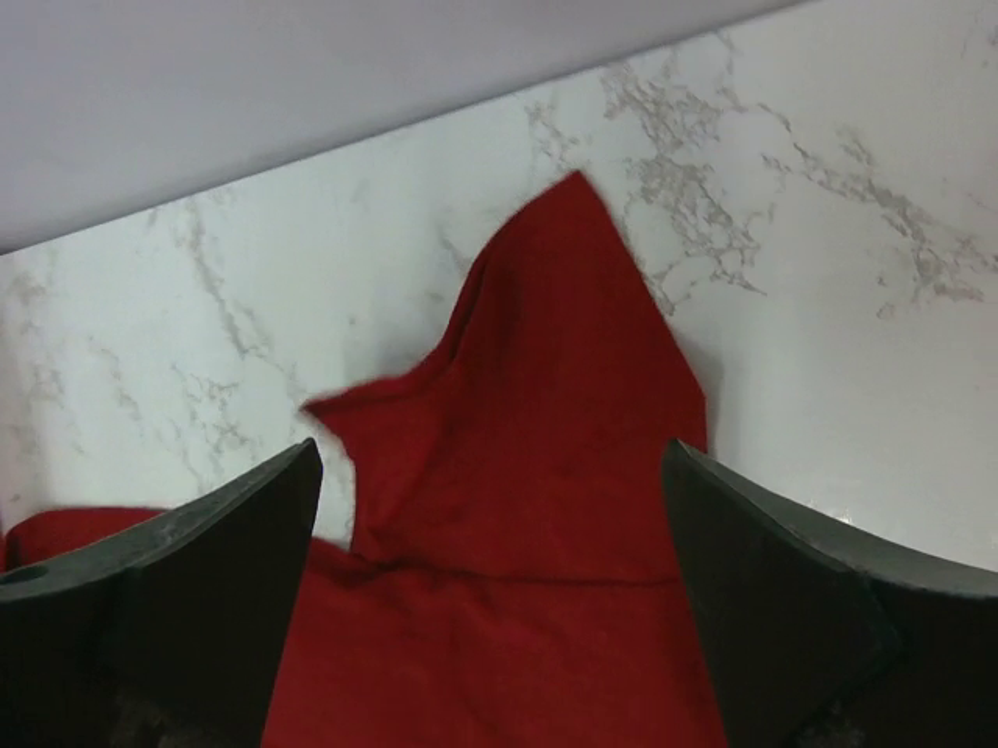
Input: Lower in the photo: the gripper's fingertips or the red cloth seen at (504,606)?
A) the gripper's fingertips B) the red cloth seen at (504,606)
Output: B
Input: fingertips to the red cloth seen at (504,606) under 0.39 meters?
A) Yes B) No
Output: A
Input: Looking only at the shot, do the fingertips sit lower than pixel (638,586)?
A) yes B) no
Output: B
